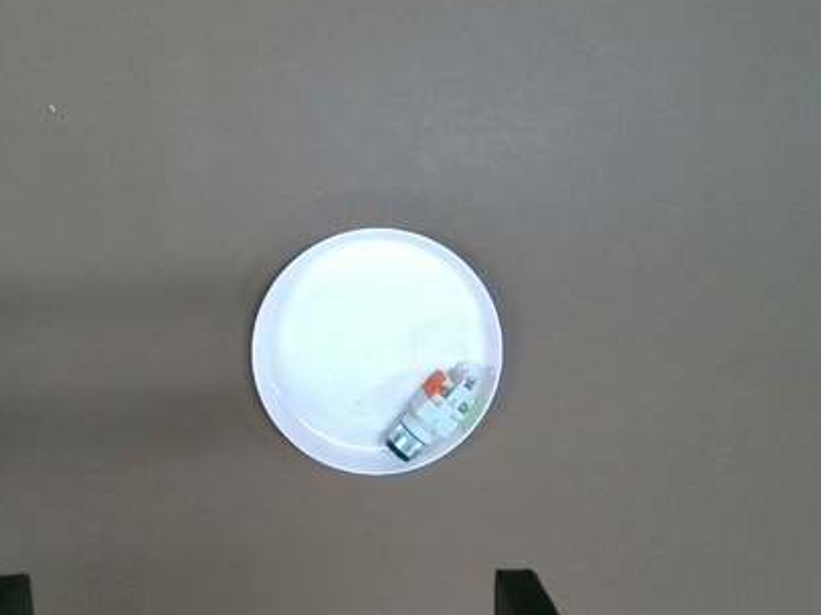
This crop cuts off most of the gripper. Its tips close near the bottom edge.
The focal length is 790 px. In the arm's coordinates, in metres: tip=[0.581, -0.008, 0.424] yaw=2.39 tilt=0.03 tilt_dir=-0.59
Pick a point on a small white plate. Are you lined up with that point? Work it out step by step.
Small white plate: at (377, 308)
Spot straight below the gripper: (311, 314)
Offset right in the image ~ 0.050 m
Offset up in the image ~ 0.004 m
Image right, in the arm's axes = (cos(yaw), sin(yaw)) = (cos(2.39), sin(2.39)) = (-0.731, 0.683)
Image up, in the arm's axes = (-sin(yaw), cos(yaw)) = (-0.683, -0.731)
Move = offset right * image right + offset up * image up = 0.050 * (-0.731, 0.683) + 0.004 * (-0.683, -0.731) = (-0.039, 0.031) m
Target = tip + move = (0.581, -0.008) + (-0.039, 0.031) = (0.542, 0.023) m
Length of the move = sqrt((-0.039)**2 + 0.031**2) = 0.050 m
Lined up (within 0.02 m)? 0.050 >= 0.02, so no
